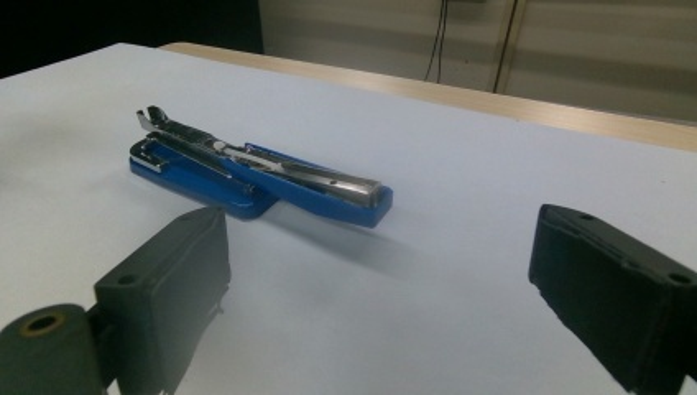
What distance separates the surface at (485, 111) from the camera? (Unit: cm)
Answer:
38.7 centimetres.
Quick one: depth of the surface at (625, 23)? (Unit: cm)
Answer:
111.3 centimetres.
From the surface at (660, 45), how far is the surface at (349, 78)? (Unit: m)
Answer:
1.196 metres.
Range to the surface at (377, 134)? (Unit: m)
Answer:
0.312 metres.
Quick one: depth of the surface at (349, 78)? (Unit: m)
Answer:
0.475 metres.
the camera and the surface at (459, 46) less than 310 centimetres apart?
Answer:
Yes.
